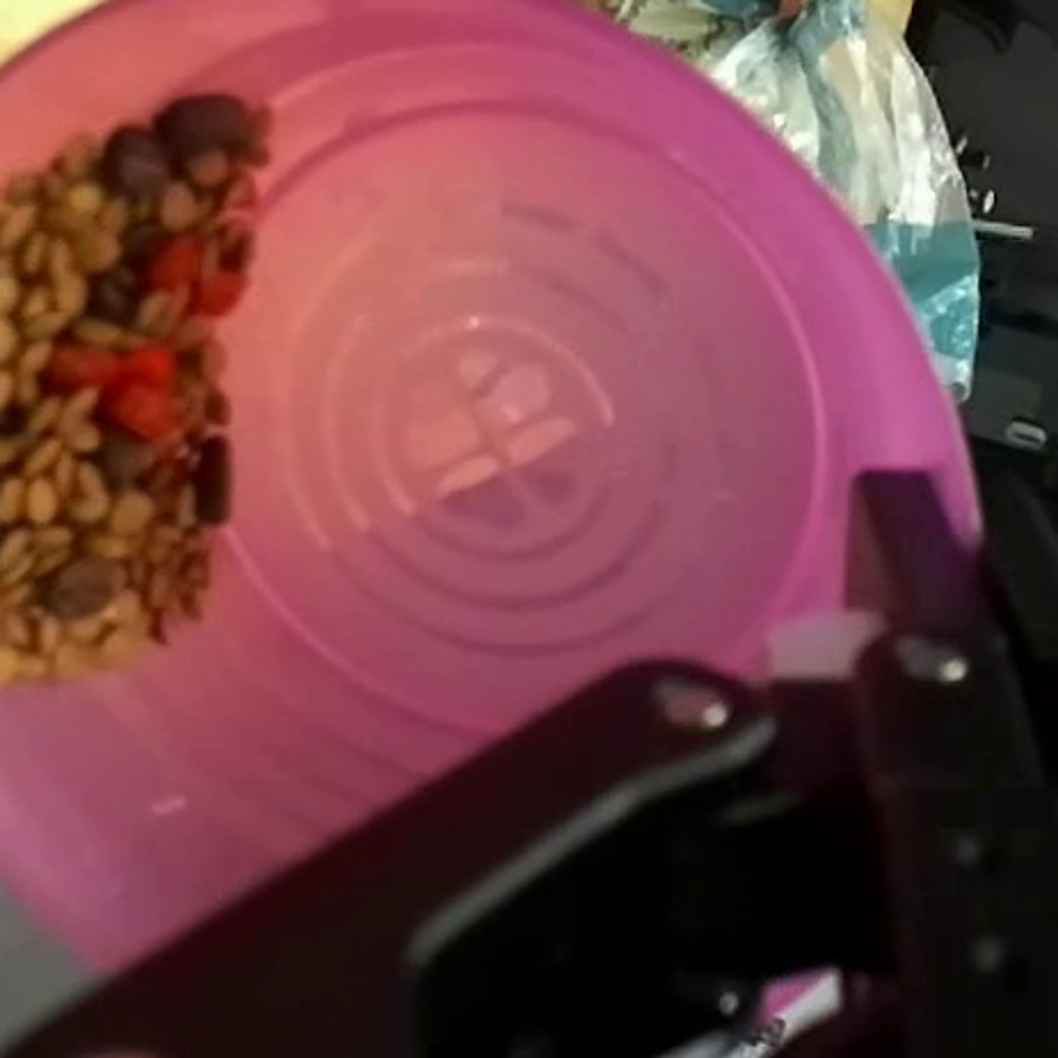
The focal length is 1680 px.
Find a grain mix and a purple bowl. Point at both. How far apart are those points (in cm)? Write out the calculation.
Grain mix: pixel (39, 430), depth ≈ 17.5 cm
Purple bowl: pixel (531, 270), depth ≈ 18.3 cm
Difference across the image ≈ 5.4 cm
Depth difference = 18.3 - 17.5 = 0.8 cm
Total distance = sqrt(difference across the image^2 + depth difference^2) = sqrt(5.4^2 + 0.8^2) = 5.5 cm
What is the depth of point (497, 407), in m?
0.186
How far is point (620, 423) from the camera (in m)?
0.186
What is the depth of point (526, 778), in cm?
11.0
